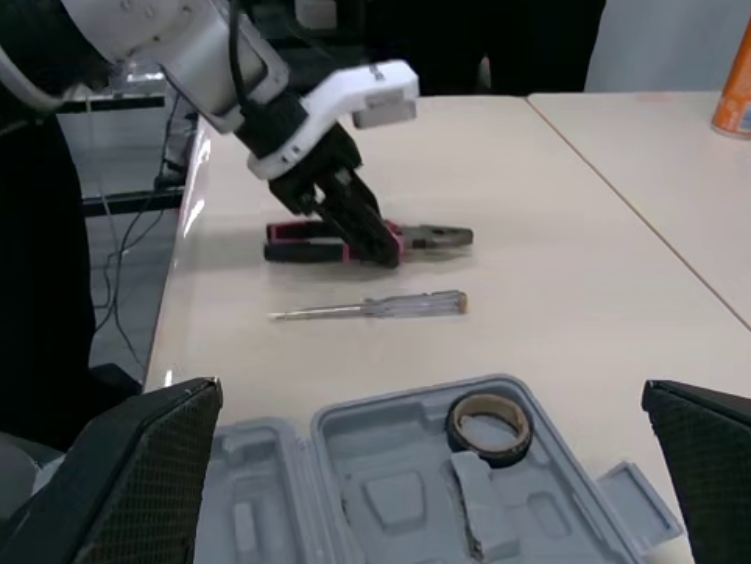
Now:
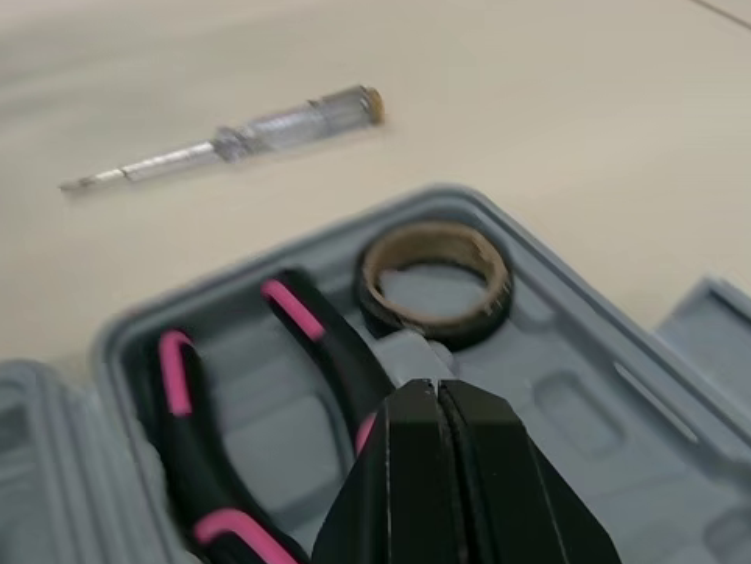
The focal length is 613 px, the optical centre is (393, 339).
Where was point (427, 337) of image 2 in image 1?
[480, 456]
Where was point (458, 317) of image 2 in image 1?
[498, 450]
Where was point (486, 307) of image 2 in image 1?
[514, 448]
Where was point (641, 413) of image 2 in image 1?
[578, 520]
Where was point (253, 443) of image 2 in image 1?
[383, 488]
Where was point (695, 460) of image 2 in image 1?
[597, 547]
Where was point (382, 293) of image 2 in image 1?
[461, 427]
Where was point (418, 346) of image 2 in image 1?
[474, 460]
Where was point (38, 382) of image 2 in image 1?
[285, 432]
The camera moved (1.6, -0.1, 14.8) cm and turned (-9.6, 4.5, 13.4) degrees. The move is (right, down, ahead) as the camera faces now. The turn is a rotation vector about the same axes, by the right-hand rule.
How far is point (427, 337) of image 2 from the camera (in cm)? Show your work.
Same point in image 1: (480, 456)
Lens distortion: small
Without the rotation = (480, 456) rotated by (9.6, -4.5, -13.4) degrees = (443, 335)
Shift in x = 443 − 427 = 16 px
Pixels from centre = 443 − 393 = 50 px
Depth = (focal length × move right − pixels from centre × move ahead) ÷ shift = (613 × 1.6 − 50 × 14.8) ÷ 16 = (980.8 − 740) ÷ 16 = 240.8 ÷ 16 = 15.1 cm
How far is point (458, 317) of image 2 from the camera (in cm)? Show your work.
Same point in image 1: (498, 450)
Lens distortion: small
Without the rotation = (498, 450) rotated by (9.6, -4.5, -13.4) degrees = (459, 325)
Shift in y = 325 − 317 = 8 px, too small to triangulate
Estimated depth ≈ 15.5 cm
